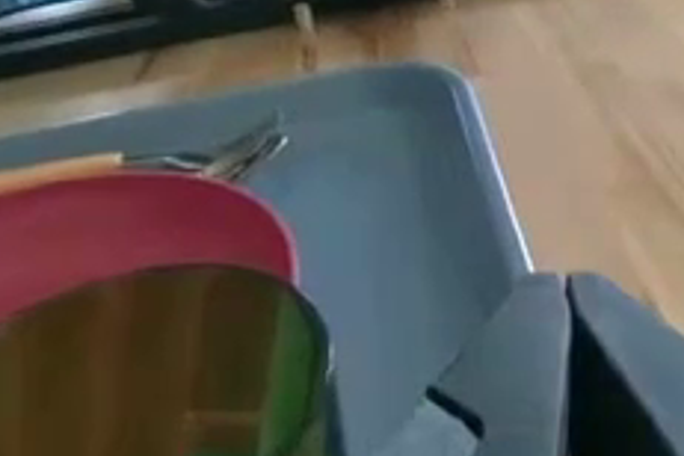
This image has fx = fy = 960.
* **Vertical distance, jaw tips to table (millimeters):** 165
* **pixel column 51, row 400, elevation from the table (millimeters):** 102
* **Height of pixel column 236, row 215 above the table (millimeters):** 31
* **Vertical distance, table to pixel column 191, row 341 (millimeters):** 104
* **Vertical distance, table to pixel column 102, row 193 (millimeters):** 32
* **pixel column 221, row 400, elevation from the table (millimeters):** 93
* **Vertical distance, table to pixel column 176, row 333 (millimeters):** 106
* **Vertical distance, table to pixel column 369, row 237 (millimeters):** 0
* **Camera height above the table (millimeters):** 234
